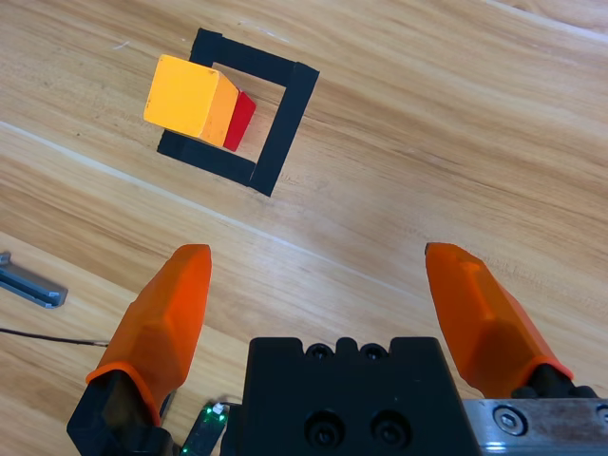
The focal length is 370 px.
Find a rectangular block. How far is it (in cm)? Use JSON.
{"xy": [245, 104], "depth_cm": 26.5}
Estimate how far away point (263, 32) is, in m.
0.28
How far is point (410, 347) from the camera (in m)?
0.08
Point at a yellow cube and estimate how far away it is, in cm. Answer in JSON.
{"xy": [193, 97], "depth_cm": 21.5}
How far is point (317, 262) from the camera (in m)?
0.29
